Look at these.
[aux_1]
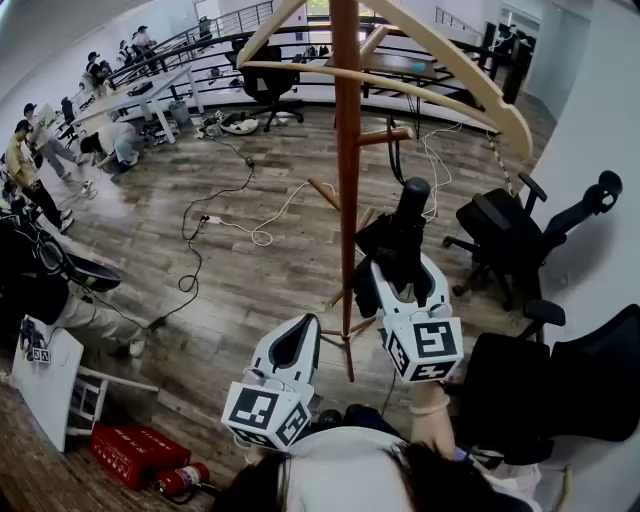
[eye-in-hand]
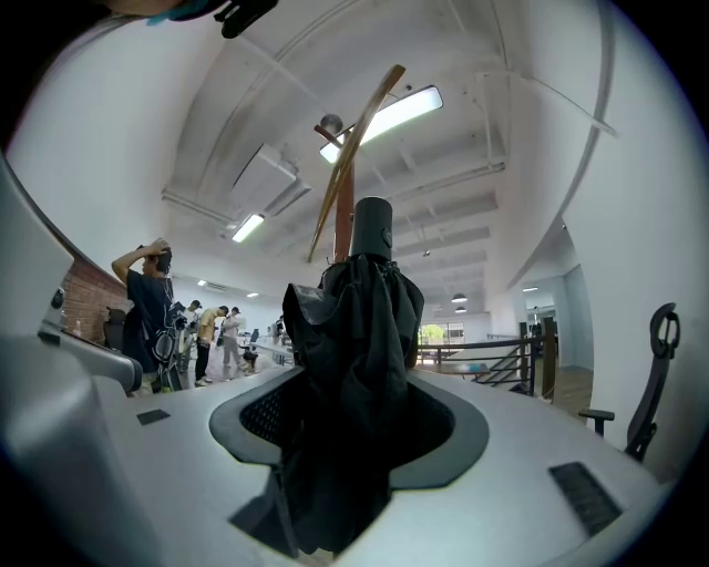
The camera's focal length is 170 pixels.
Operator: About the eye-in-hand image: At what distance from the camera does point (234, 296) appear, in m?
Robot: 3.84
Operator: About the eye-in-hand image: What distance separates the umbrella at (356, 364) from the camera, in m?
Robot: 0.09
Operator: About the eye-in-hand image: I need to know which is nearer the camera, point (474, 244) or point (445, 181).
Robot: point (445, 181)
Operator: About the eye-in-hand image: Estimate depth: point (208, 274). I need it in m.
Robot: 3.01
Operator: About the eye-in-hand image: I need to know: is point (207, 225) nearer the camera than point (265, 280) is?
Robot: yep
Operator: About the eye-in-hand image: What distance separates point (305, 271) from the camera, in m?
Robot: 4.51
